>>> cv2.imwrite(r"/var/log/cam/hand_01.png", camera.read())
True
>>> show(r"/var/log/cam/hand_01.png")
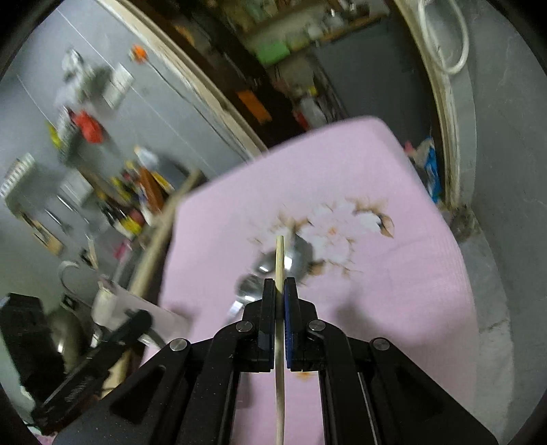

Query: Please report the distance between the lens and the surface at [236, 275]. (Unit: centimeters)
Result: approximately 29.6 cm
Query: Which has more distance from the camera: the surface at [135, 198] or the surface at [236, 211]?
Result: the surface at [135, 198]
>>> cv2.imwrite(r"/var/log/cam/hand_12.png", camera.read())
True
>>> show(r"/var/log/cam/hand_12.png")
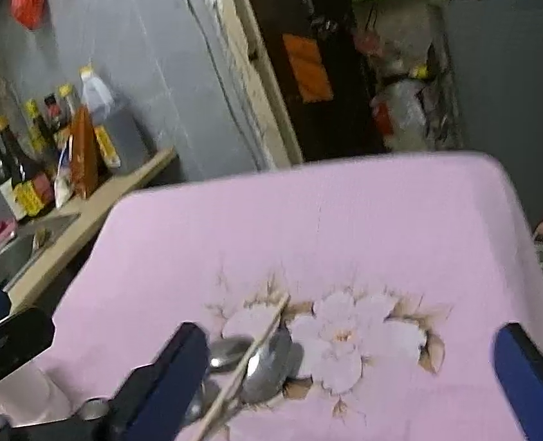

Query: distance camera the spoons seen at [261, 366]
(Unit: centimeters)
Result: approximately 24.2 cm
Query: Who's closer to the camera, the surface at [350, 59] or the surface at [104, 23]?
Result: the surface at [104, 23]
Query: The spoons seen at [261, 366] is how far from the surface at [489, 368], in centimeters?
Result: approximately 14.0 cm
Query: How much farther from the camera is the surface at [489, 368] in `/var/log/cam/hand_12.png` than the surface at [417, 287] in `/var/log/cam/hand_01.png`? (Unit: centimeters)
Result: 4.1 cm
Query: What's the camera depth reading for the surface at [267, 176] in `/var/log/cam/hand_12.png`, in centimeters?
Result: approximately 45.9 cm
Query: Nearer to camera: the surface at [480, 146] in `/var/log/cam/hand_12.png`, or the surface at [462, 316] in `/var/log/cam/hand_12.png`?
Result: the surface at [462, 316] in `/var/log/cam/hand_12.png`
